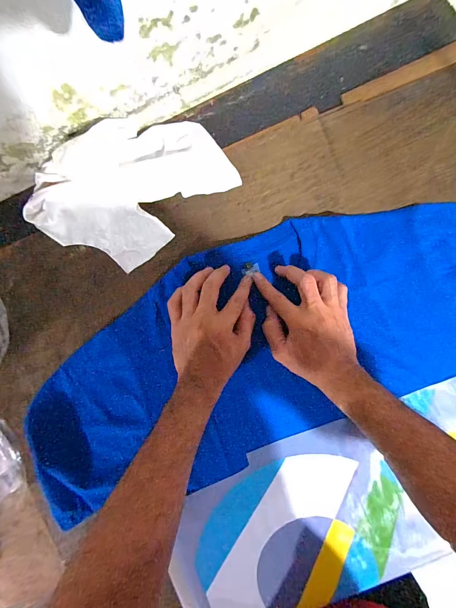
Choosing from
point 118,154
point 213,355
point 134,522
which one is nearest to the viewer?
point 134,522

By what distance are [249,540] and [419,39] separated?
27.60 inches

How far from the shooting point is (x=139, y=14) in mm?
263

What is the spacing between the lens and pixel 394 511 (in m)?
0.40

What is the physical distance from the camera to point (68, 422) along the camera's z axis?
1.313 ft

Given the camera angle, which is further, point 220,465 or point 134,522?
point 220,465

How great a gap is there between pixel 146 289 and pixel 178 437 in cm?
18.9

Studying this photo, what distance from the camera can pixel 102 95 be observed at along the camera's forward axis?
1.059ft

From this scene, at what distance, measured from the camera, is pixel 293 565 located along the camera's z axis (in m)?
0.40

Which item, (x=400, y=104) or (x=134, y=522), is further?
(x=400, y=104)

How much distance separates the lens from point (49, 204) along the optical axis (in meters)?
0.39

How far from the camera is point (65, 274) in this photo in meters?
0.41

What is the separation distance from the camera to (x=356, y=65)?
1.327ft

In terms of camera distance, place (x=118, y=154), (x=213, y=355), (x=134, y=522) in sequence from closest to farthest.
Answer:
(x=134, y=522)
(x=213, y=355)
(x=118, y=154)

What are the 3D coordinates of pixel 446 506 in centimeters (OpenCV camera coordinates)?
(20.0, 18.5, 27.8)

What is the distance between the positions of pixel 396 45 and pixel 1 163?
1.707ft

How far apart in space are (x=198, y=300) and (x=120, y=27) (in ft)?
0.81

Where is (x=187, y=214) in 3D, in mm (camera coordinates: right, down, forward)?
(-53, -119, 403)

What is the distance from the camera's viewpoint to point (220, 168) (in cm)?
40.1

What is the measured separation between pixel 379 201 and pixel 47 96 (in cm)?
39.7

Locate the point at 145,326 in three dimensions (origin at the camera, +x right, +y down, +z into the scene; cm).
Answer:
(-10.9, 3.0, 40.3)

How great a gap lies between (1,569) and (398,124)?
2.629ft
